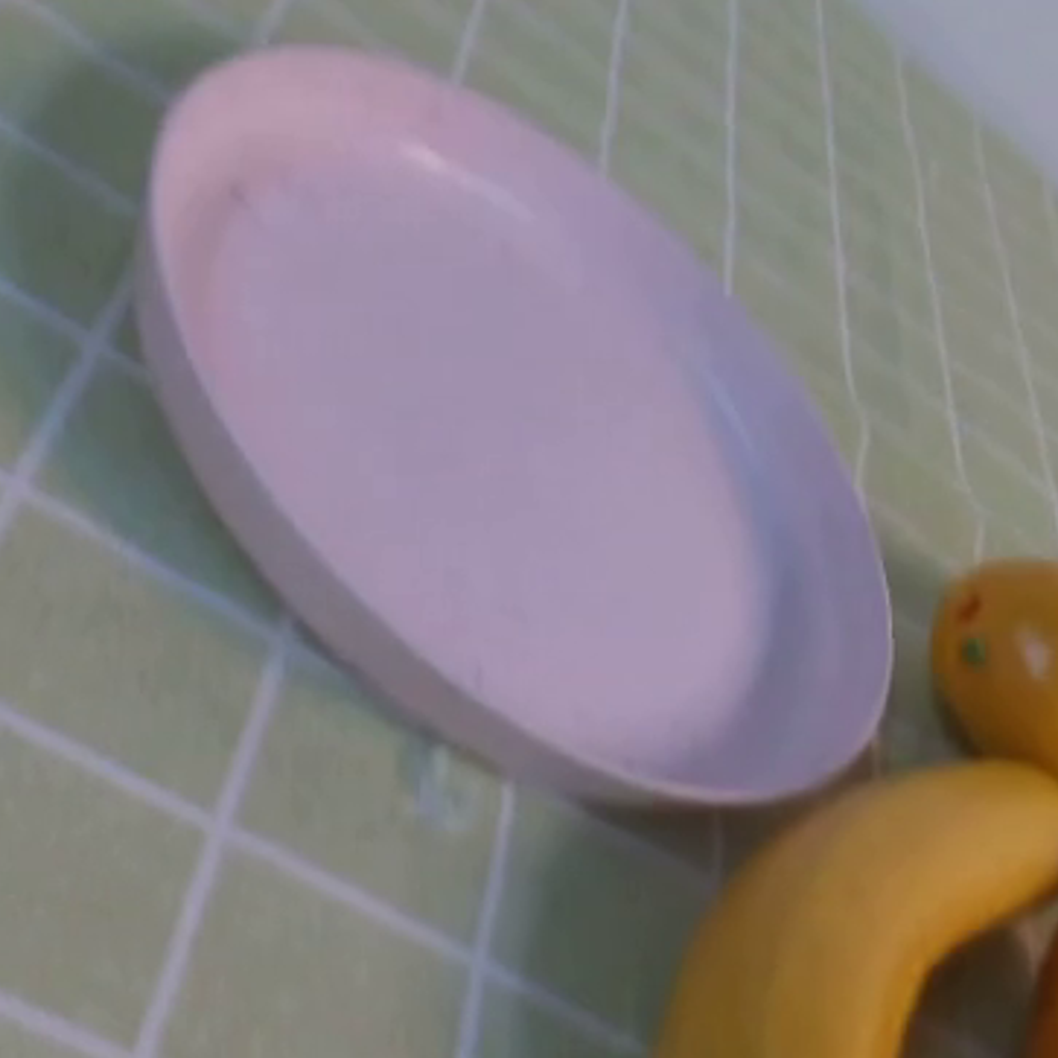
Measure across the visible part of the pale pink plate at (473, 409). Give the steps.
Actual size ≈ 17.5 cm
Edge pixels: (173, 114), (832, 774)
Size in pixels = √((832 - 173)² + (774 - 114)²) = 933 px
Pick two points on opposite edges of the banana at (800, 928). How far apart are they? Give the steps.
Actual size ≈ 3.6 cm
Edge pixels: (733, 877), (910, 1011)
Size in pixels = √((910 - 733)² + (1011 - 877)²) = 222 px
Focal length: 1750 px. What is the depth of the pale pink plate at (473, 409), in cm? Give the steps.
Distance from the camera = focal length · actual size / size in pixels = 1750 · 17.5 / 933 = 32.8 cm
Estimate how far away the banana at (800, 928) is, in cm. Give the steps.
Distance from the camera = focal length · actual size / size in pixels = 1750 · 3.6 / 222 = 28.4 cm
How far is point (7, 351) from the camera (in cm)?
28.2
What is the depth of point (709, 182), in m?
0.523
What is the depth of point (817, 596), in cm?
39.8
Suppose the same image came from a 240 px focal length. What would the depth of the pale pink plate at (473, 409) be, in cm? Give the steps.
Distance from the camera = focal length · actual size / size in pixels = 240 · 17.5 / 933 = 4.5 cm
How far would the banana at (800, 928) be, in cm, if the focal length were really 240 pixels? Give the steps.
Distance from the camera = focal length · actual size / size in pixels = 240 · 3.6 / 222 = 3.9 cm
